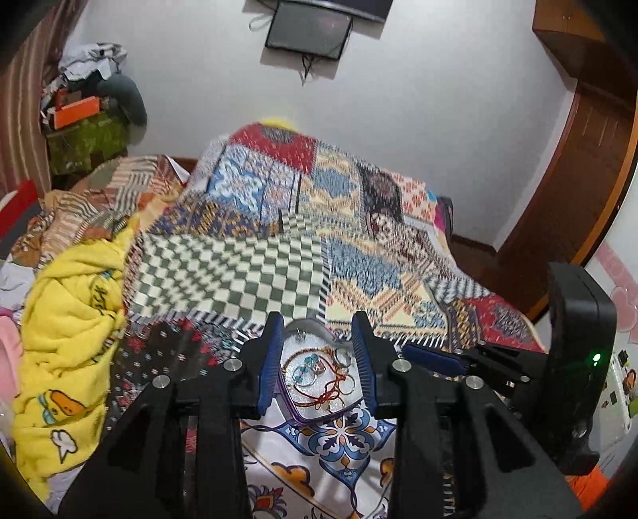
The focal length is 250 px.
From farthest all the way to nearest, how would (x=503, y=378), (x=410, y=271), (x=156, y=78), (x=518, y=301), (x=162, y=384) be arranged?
1. (x=518, y=301)
2. (x=156, y=78)
3. (x=410, y=271)
4. (x=503, y=378)
5. (x=162, y=384)

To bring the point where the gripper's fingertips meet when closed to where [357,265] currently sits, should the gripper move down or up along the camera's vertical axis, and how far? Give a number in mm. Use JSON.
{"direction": "up", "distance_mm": 24}

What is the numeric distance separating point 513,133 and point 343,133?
1.308 meters

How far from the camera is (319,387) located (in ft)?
0.633

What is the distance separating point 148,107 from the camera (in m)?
1.004

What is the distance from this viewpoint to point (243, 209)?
1.525 feet

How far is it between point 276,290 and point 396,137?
1.390m

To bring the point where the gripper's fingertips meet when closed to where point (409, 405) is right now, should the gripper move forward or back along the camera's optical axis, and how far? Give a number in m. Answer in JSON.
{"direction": "back", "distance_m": 0.071}

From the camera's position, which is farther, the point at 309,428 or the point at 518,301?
the point at 518,301

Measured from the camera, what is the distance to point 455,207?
1666 millimetres

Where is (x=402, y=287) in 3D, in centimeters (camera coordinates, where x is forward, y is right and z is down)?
(32.3, 11.4, 4.1)

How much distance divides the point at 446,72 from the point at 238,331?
1.632 meters

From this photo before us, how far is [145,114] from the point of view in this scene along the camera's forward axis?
1.009 m

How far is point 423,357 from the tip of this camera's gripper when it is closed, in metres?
0.101

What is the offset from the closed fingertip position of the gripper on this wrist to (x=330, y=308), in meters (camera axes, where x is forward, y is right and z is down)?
(0.145, 0.012, 0.023)

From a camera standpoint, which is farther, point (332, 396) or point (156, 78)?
point (156, 78)

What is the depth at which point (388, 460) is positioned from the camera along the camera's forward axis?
0.163m

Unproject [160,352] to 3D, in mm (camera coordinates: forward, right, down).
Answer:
(200, -164, 98)

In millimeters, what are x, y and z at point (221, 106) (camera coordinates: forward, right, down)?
(1112, -557, -848)

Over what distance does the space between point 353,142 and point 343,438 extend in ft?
4.735

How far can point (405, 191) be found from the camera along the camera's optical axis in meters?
0.725

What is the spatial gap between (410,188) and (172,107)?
4.519ft

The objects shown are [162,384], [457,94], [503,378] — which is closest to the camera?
[162,384]

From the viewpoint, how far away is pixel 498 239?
1.869 metres

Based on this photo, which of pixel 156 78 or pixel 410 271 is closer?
pixel 410 271

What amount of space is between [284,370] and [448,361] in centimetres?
13.5

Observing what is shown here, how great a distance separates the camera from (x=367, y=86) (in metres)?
1.102
